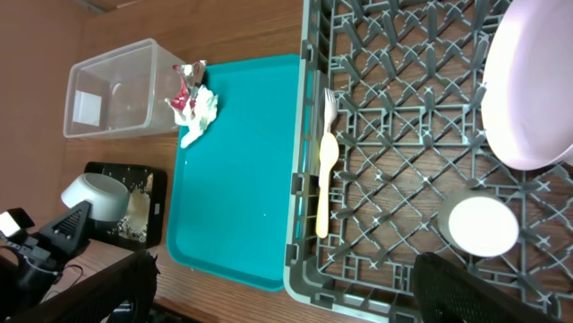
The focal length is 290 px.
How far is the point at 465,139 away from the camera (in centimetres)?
37.8

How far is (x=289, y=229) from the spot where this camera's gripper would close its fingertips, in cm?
29.5

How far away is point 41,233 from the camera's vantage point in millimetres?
478

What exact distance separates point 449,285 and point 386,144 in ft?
1.166

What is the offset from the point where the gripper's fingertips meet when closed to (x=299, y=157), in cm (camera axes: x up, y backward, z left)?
(3.8, -30.0, -2.2)

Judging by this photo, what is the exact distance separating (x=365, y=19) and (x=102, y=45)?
0.778 meters

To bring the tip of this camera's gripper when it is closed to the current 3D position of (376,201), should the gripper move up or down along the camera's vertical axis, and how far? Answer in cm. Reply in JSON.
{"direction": "down", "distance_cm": 2.6}

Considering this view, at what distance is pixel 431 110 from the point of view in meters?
0.396

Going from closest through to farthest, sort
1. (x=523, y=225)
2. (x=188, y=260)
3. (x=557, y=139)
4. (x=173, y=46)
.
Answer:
(x=557, y=139), (x=523, y=225), (x=188, y=260), (x=173, y=46)

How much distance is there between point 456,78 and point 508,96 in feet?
0.234

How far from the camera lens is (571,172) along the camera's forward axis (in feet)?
1.075

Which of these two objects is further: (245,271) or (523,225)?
(245,271)

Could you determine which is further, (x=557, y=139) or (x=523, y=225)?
(x=523, y=225)

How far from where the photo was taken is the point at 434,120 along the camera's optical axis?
0.402 m

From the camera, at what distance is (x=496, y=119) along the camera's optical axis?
332 mm

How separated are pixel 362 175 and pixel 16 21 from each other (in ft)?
3.216

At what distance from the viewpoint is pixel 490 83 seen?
1.134ft

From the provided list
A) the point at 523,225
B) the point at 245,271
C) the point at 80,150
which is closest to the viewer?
the point at 523,225

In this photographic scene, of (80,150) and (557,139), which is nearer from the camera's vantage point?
(557,139)

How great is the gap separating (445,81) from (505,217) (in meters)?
0.204

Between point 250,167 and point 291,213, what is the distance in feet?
0.615

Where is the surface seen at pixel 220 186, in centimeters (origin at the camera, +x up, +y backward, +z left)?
(-5.2, -57.5, 12.4)

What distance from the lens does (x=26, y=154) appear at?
80.0 cm

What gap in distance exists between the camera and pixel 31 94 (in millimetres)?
806

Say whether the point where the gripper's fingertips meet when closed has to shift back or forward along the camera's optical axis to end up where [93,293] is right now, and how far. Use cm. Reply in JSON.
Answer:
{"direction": "back", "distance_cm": 2.9}

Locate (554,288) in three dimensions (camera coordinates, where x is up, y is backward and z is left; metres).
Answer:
(-0.144, -0.324, -0.304)

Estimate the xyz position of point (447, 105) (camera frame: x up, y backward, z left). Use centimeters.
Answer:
(7.4, -39.0, -22.1)
